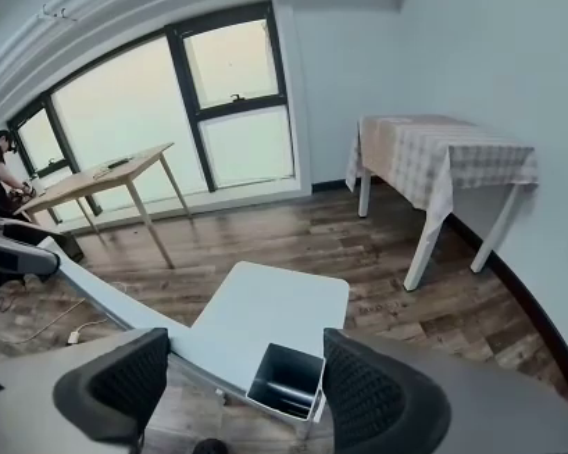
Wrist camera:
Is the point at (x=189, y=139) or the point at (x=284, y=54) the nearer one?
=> the point at (x=284, y=54)
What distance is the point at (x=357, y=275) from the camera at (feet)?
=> 3.9 feet
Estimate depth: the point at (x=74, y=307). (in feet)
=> 3.3 feet
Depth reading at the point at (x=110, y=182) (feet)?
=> 3.3 feet
